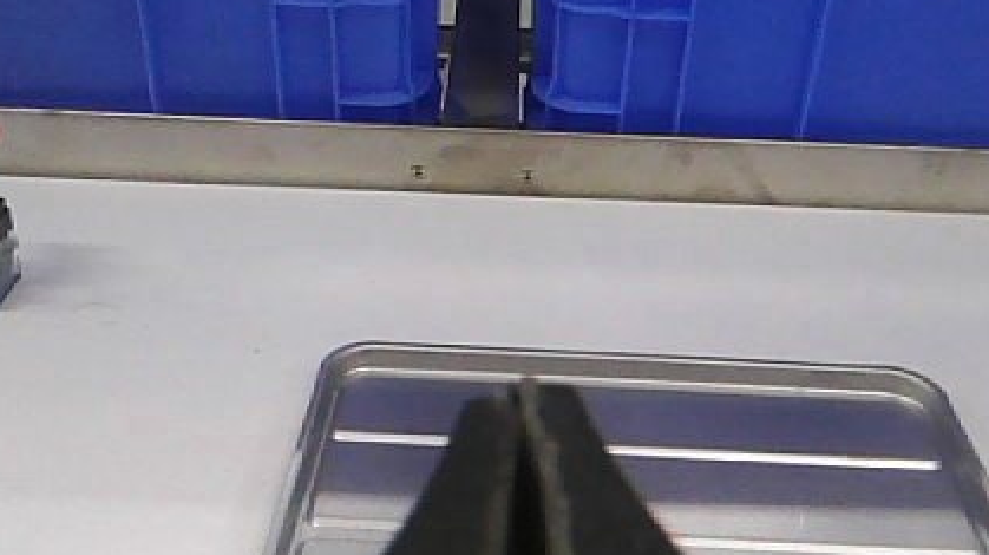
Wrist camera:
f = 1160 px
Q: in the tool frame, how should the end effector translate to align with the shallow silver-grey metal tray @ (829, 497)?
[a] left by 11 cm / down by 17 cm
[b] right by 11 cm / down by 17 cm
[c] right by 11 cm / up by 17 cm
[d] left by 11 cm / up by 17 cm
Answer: b
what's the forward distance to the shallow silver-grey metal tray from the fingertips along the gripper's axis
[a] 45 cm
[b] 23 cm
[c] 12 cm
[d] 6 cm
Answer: b
